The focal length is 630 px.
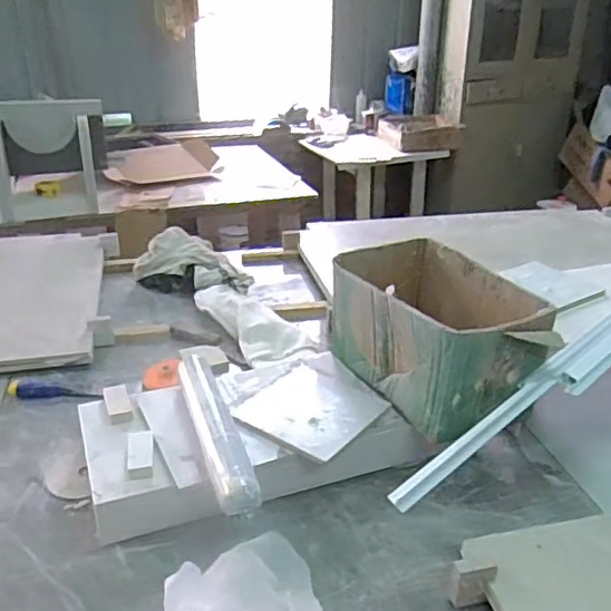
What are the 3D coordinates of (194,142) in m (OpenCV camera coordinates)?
(-0.440, -0.648, 2.500)

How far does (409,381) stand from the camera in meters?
0.799

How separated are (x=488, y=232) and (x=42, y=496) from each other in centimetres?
115.8

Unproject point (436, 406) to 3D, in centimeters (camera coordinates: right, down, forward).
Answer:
(15.6, 12.0, 75.1)

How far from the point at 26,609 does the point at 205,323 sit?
22.72 inches

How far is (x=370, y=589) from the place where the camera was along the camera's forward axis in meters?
0.662

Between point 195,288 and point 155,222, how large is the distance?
0.744 meters

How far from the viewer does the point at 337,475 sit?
757mm

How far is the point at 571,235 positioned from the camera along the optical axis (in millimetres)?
1420

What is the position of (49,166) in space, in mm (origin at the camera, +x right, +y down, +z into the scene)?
(-838, -454, 2064)

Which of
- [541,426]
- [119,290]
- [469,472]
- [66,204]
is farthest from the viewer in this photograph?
[66,204]

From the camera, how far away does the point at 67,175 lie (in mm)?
2074

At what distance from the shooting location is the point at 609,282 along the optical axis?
92.9cm

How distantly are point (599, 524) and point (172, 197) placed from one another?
1.769 meters

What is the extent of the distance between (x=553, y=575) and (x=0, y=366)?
817 mm

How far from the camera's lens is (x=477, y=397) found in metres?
0.763

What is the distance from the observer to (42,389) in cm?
95.4

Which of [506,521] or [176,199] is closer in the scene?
[506,521]

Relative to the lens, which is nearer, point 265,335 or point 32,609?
point 32,609

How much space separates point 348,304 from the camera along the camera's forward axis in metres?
0.871

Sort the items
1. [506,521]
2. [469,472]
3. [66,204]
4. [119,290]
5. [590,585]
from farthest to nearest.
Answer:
[66,204] > [119,290] > [469,472] > [506,521] > [590,585]

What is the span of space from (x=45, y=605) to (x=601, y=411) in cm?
77.9

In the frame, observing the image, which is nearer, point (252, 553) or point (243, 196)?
point (252, 553)
